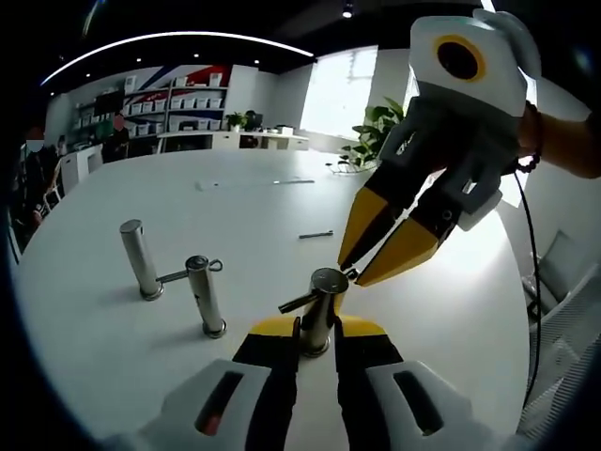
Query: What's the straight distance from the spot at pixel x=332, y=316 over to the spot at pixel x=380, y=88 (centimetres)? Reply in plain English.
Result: Looks like 319.6 cm.
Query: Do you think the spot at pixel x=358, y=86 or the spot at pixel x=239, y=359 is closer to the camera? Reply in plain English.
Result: The nearer one is the spot at pixel x=239, y=359.
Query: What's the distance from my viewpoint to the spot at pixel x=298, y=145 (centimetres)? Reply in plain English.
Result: 324.5 cm from the camera.
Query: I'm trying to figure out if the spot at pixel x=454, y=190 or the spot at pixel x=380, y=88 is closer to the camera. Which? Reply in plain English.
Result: The spot at pixel x=454, y=190, by the look of it.
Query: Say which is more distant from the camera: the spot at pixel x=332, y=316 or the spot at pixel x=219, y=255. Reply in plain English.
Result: The spot at pixel x=219, y=255 is more distant.
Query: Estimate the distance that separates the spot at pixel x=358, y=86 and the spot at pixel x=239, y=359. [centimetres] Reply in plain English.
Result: That's roughly 375.9 cm.
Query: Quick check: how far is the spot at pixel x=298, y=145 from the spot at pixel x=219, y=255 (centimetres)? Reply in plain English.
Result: Roughly 339.4 cm.
